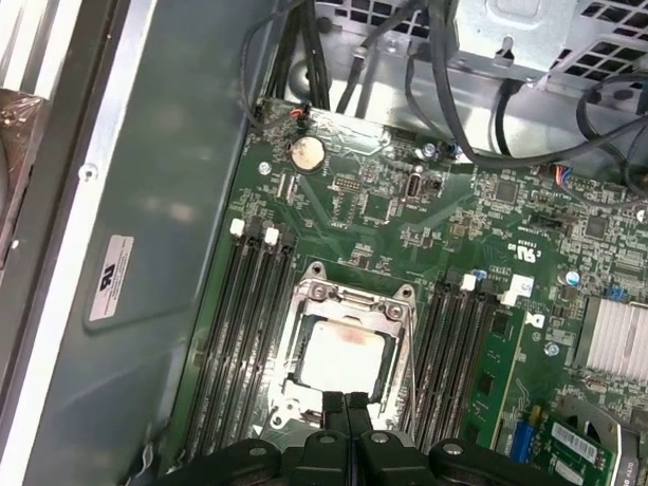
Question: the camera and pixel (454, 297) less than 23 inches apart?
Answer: yes

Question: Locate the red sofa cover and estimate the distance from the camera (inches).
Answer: red sofa cover not visible

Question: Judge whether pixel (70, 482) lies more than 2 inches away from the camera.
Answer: yes

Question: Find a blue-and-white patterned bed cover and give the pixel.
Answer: not in the image

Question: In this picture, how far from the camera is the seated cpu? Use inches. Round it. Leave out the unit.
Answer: 10

